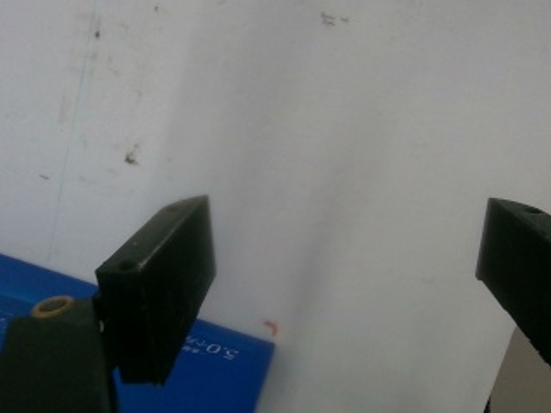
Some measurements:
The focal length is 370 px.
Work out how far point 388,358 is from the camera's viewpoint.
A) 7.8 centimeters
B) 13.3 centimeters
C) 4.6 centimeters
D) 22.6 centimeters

D)

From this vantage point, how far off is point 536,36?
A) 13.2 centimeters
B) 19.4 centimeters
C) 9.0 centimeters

B)

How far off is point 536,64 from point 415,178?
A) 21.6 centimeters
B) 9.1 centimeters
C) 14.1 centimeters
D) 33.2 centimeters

B)

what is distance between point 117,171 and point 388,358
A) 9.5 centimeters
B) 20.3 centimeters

B)

